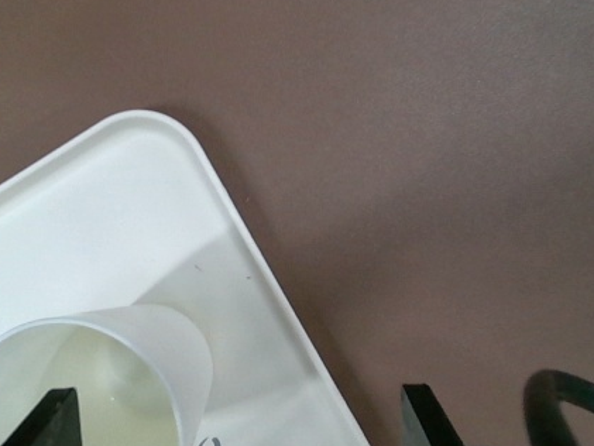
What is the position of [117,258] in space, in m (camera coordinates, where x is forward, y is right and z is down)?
(0.251, -0.083, 0.017)

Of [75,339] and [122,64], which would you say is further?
[122,64]

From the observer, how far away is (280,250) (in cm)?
24.7

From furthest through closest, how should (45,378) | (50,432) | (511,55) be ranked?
(511,55), (45,378), (50,432)

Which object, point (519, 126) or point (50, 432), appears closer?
point (50, 432)

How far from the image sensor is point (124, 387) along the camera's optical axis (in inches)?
9.76

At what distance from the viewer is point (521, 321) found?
240 millimetres

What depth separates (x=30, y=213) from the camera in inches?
10.00

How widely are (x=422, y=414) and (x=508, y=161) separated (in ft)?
0.463

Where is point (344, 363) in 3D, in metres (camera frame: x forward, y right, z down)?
(0.247, 0.021, 0.062)

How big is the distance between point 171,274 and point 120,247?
0.089 feet

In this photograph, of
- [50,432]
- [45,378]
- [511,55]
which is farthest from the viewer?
[511,55]

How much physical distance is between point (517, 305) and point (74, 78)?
0.742 feet

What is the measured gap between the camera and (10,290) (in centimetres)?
25.6

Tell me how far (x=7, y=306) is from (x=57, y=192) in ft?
0.198

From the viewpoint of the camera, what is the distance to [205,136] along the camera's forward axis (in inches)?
9.76

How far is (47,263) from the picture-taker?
254 millimetres

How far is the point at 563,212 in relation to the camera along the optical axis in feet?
0.776

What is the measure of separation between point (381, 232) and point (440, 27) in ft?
0.307

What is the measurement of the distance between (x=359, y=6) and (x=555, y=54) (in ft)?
0.285

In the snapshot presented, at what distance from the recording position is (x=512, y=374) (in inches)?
9.48

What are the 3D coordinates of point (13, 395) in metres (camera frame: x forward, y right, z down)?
(0.194, -0.102, 0.062)

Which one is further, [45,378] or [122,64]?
[122,64]
